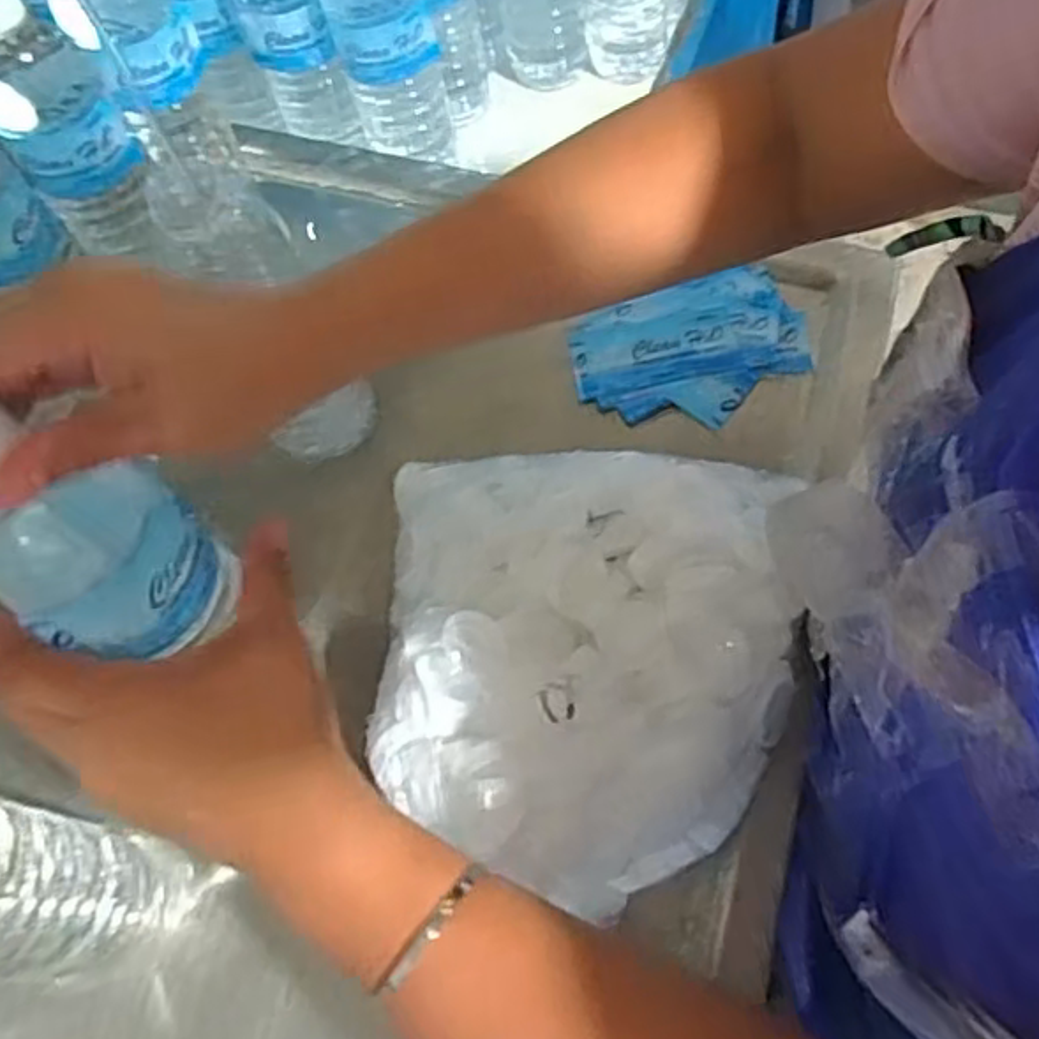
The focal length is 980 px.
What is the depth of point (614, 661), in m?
0.42
